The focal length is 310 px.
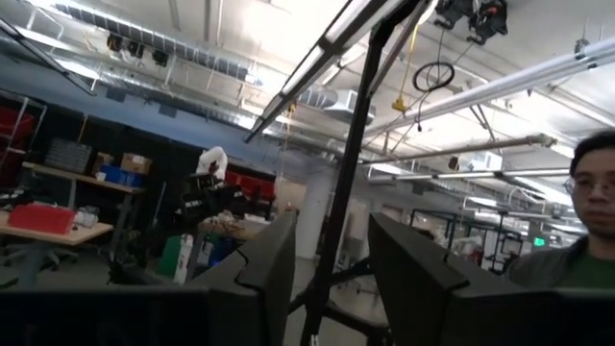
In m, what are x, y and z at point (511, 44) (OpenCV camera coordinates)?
(1.796, -1.169, 2.735)

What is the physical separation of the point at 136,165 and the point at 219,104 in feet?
4.94

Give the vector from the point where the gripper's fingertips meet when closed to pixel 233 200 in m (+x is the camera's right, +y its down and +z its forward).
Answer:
(-0.197, 0.041, 0.660)

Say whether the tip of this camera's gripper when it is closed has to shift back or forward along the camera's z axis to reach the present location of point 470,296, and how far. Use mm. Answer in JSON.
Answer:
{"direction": "back", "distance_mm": 55}

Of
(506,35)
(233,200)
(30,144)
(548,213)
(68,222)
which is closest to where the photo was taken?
(233,200)

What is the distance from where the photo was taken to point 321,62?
2.37 meters

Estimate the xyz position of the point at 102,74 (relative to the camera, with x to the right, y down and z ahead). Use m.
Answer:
(-3.112, -1.526, 4.620)

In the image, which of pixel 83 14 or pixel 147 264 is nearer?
pixel 147 264

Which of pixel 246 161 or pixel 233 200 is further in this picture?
pixel 246 161

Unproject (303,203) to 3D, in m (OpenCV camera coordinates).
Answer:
(-0.115, 0.478, 5.506)

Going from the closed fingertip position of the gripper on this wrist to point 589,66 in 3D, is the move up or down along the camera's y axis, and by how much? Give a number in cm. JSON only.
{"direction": "up", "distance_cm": 84.2}

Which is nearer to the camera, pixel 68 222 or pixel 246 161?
pixel 68 222

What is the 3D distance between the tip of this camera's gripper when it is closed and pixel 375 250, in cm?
1.6

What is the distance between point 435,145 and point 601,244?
450.2cm

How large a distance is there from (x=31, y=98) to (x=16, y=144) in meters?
0.77

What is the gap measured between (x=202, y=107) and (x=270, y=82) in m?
1.52

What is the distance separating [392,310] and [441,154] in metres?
5.27

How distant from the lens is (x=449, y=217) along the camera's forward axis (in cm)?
561.3

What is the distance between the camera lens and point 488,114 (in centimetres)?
393.9

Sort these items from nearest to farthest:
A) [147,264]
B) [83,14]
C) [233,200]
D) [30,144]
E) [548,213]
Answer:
[233,200], [147,264], [83,14], [30,144], [548,213]

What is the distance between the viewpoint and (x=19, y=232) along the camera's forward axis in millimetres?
1689

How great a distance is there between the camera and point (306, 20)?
10.032 feet

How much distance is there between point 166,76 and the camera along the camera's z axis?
4.54 metres

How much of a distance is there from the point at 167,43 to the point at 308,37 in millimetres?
1809

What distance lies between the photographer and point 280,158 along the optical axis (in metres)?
5.57

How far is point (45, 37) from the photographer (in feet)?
13.58

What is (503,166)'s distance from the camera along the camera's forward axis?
5021 mm
